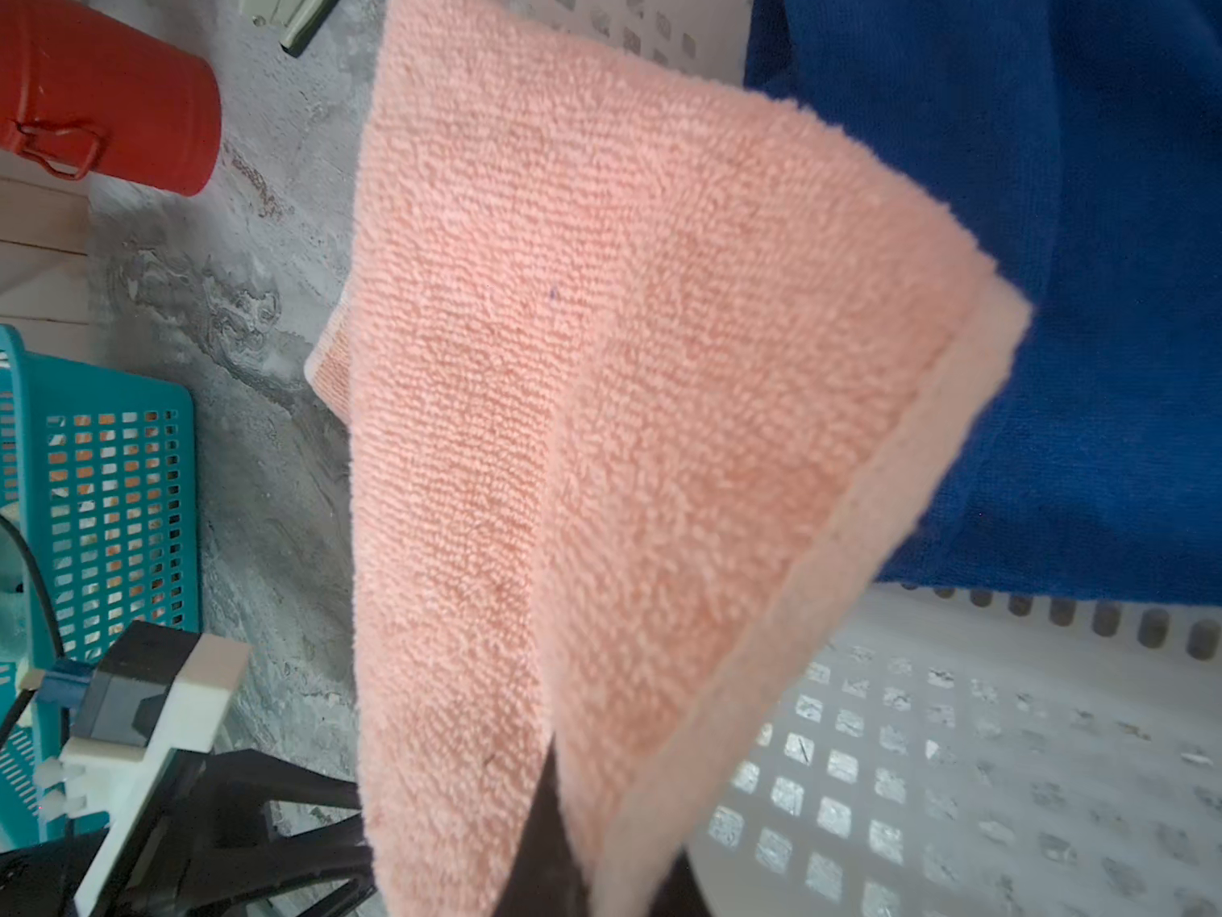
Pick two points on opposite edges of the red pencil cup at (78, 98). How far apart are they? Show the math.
True size ≈ 9.6 cm
Edge pixels: (50, 171), (110, 17)
Apparent size = √((110 − 50)² + (171 − 17)²) = 165 px
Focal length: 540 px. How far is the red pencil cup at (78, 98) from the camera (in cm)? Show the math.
Depth = focal length × true size / apparent size = 540 × 9.6 / 165 = 31.4 cm
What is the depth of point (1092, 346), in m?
0.134
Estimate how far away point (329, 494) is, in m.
0.338
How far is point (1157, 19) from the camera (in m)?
0.119
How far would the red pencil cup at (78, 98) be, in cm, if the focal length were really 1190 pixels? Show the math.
Depth = focal length × true size / apparent size = 1190 × 9.6 / 165 = 69.2 cm
